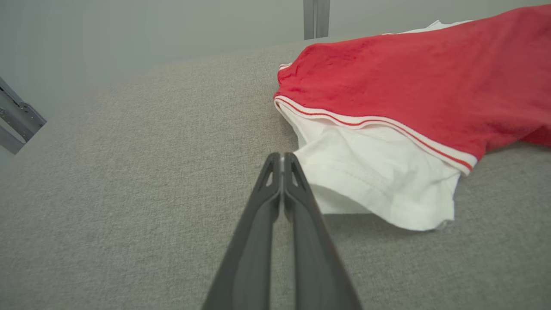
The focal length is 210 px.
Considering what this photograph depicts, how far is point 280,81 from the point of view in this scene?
8.37 inches

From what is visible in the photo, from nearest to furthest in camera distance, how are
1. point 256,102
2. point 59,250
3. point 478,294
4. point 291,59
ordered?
point 478,294 → point 59,250 → point 256,102 → point 291,59

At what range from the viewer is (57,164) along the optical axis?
0.216 metres

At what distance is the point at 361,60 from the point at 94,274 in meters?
0.285

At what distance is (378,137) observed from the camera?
0.520ft

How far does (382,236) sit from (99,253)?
0.637 feet

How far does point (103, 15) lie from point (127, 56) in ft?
0.394

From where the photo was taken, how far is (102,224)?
0.517ft

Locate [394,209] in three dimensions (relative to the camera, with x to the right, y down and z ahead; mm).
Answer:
(72, 37, 125)

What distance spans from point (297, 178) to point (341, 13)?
71.7 centimetres

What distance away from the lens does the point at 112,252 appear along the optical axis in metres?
0.143

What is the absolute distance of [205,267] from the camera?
0.131 m

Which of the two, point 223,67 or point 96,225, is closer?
point 96,225

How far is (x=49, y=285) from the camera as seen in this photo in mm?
132

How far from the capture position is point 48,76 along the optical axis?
0.649 m

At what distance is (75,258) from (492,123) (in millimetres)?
325

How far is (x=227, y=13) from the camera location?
0.601 metres

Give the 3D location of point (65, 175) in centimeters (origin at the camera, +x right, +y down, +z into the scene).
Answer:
(-21.0, 2.8, 20.0)

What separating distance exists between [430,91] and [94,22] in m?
0.818

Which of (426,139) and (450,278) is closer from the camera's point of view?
(450,278)

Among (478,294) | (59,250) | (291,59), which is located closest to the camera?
(478,294)

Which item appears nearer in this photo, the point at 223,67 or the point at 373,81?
the point at 373,81

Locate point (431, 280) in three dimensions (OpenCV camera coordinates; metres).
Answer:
(0.090, 0.076, 0.115)
